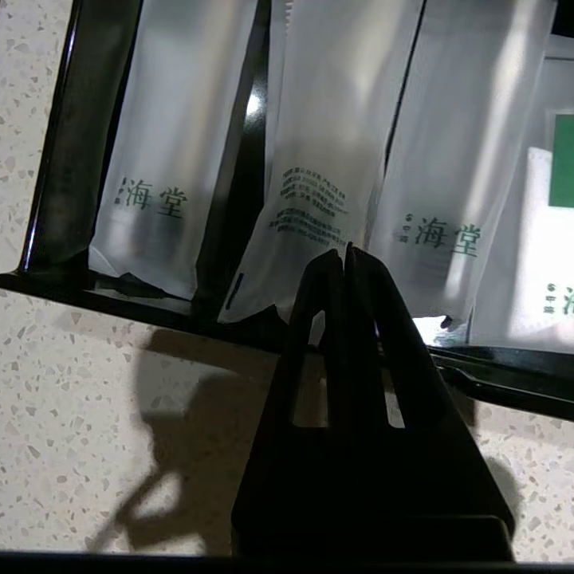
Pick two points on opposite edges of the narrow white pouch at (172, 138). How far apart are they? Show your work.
Physical size ≈ 3.4 cm
Edges: (117, 127), (223, 149)
Size in the image = √((223 − 117)² + (149 − 127)²) = 108 px
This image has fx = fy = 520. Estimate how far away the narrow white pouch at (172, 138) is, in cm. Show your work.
Depth = focal length × physical size / size in the image = 520 × 3.4 / 108 = 16.4 cm
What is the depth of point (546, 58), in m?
0.156
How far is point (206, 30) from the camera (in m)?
0.160
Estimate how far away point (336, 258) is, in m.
0.129
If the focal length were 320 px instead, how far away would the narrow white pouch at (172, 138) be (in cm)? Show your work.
Depth = focal length × physical size / size in the image = 320 × 3.4 / 108 = 10.1 cm
